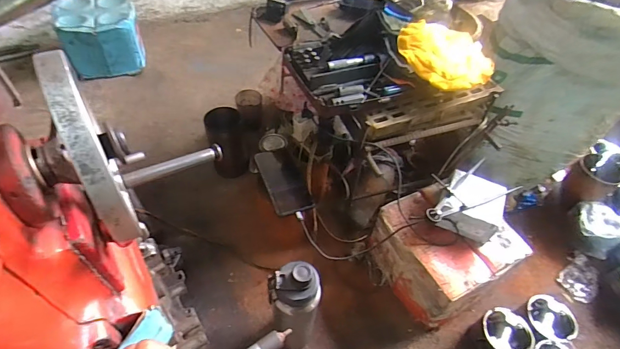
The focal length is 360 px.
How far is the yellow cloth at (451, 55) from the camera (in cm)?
67.7
